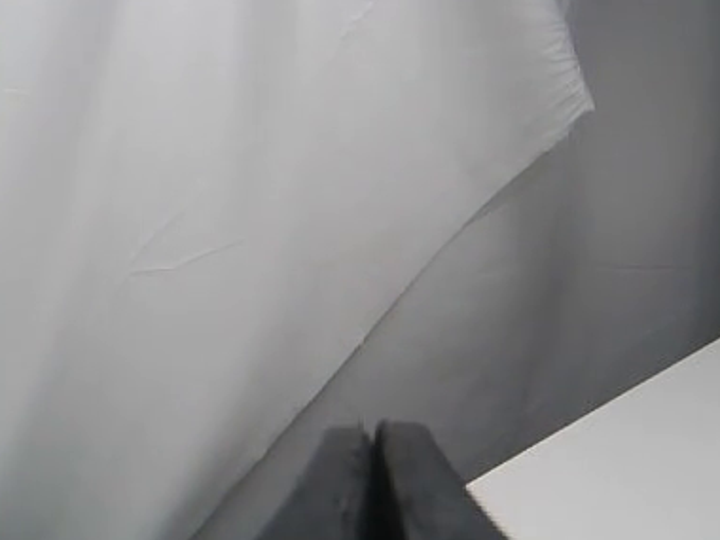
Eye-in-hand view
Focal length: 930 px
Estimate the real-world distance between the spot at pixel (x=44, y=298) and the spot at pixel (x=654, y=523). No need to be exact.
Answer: about 51 centimeters
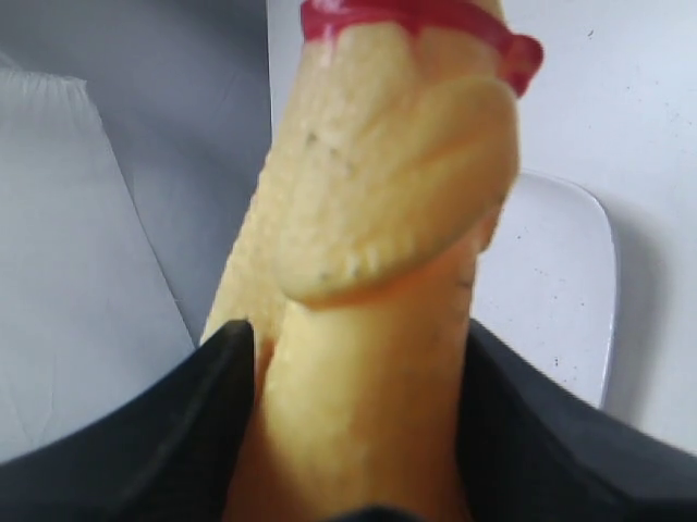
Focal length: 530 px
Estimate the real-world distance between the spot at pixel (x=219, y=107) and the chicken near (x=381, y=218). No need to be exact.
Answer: about 79 centimeters
